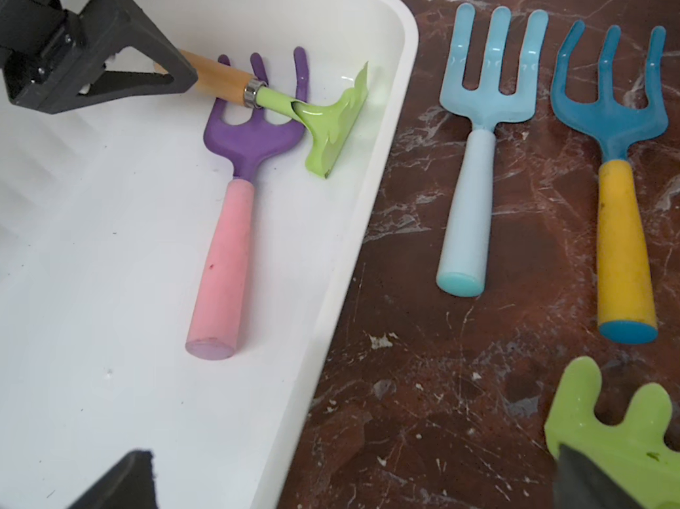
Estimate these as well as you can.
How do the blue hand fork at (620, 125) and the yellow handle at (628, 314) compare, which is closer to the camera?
The yellow handle
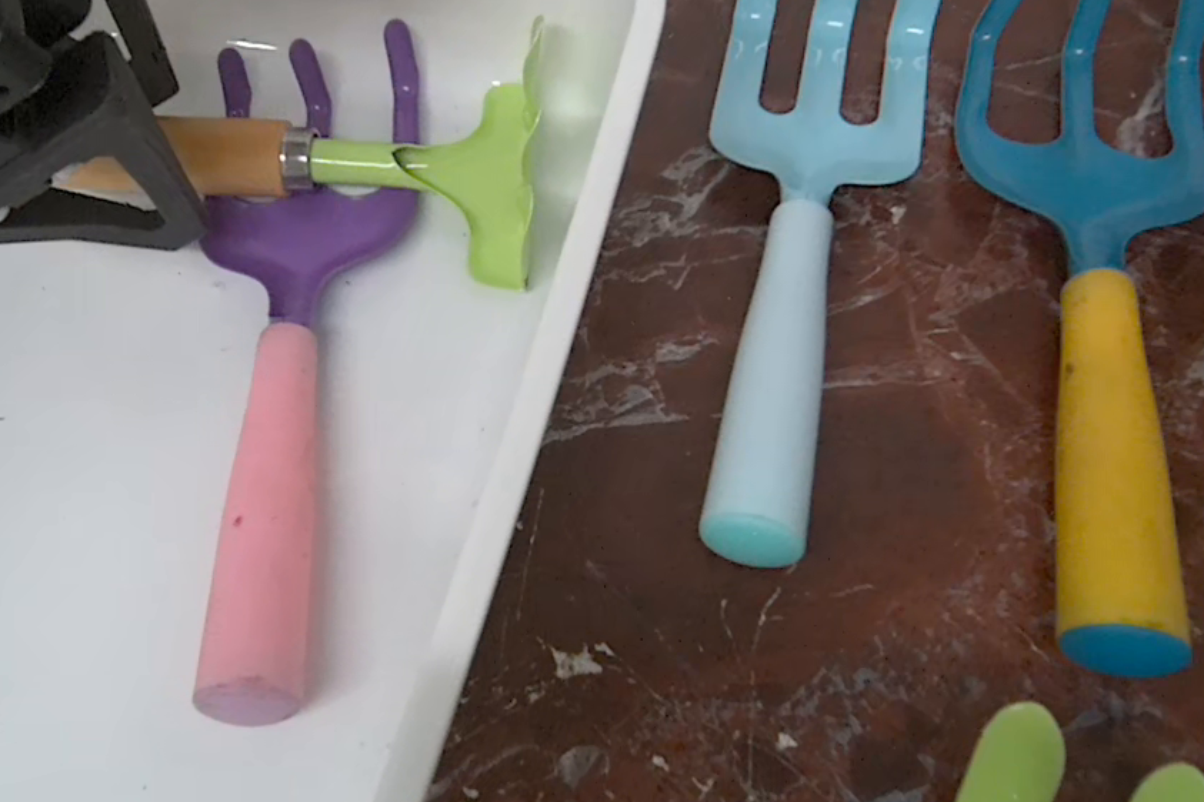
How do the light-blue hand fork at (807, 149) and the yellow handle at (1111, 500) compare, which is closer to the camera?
The yellow handle
